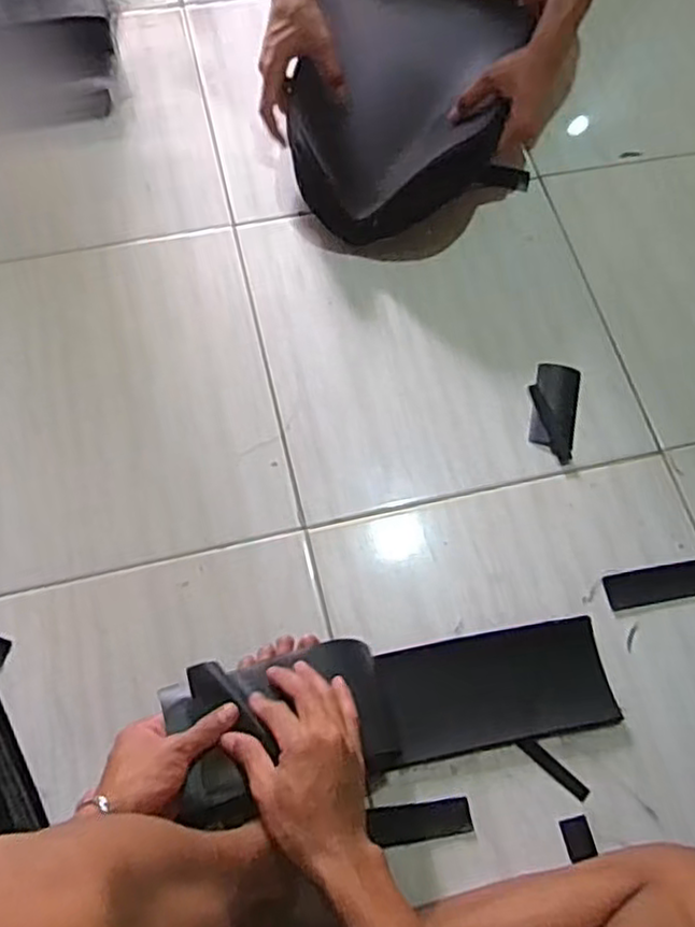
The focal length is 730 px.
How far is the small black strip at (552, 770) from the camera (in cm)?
67.3
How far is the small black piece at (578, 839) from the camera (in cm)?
64.8
